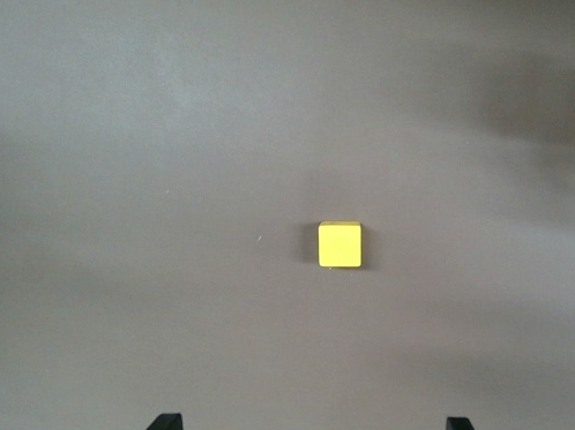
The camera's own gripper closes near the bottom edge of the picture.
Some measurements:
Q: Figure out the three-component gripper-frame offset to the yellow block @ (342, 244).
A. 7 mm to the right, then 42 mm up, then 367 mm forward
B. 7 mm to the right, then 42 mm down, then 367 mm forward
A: A
